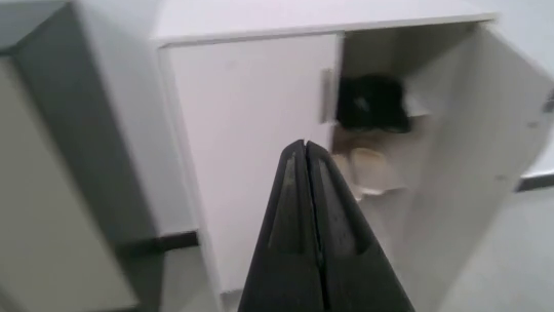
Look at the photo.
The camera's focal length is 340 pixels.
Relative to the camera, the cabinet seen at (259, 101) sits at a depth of 47.6 cm.
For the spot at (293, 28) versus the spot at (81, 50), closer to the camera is the spot at (293, 28).
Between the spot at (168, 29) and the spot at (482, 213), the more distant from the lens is the spot at (482, 213).
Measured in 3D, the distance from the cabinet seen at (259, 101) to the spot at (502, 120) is 34.8 cm.
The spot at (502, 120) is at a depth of 48.4 cm.
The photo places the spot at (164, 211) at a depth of 93.6 cm.
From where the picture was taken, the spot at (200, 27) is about 42.2 cm away.
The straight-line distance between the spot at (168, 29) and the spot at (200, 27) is 3.9 cm.
